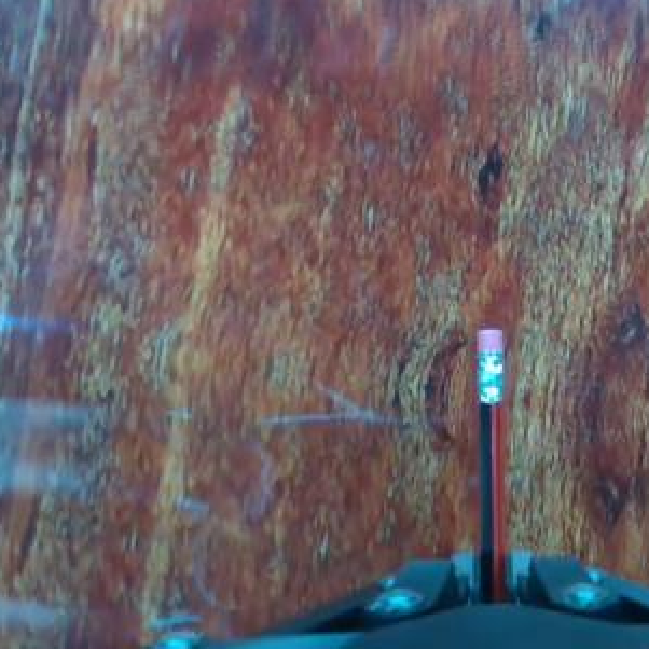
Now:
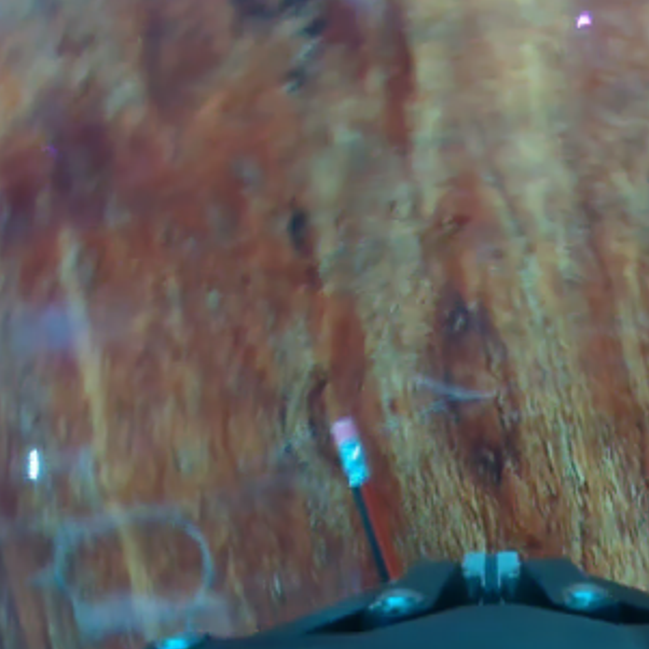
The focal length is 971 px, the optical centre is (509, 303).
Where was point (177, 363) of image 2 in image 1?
[309, 268]
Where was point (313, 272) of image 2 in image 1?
[490, 227]
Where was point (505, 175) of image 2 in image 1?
out of view
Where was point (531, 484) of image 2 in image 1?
[648, 538]
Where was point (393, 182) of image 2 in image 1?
[608, 164]
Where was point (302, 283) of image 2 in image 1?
[474, 234]
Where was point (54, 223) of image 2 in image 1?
[228, 77]
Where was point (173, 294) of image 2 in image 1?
[331, 195]
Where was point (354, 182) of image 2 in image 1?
[567, 148]
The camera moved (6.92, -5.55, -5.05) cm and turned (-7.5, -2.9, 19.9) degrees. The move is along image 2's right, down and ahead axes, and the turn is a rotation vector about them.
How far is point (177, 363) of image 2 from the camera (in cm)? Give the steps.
In image 1: (309, 268)
Lens distortion: small
With the camera's turn undone = (309, 268) rotated by (7.5, 2.9, -19.9) degrees = (336, 205)
Shift in x = 336 - 177 = 159 px
Pixels from centre = 336 - 509 = -173 px
Depth = (focal length * move right - pixels from centre * move ahead) / shift = (971 * 6.92 - (-173) * (-5.05)) / 159 = (6719.32 - 873.65) / 159 = 5845.67 / 159 = 36.8 cm
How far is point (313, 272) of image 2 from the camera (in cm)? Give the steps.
In image 1: (490, 227)
Lens distortion: small
With the camera's turn undone = (490, 227) rotated by (7.5, 2.9, -19.9) degrees = (491, 102)
Shift in x = 491 - 313 = 178 px
Pixels from centre = 491 - 509 = -18 px
Depth = (focal length * move right - pixels from centre * move ahead) / shift = (971 * 6.92 - (-18) * (-5.05)) / 178 = (6719.32 - 90.9) / 178 = 6628.42 / 178 = 37.2 cm
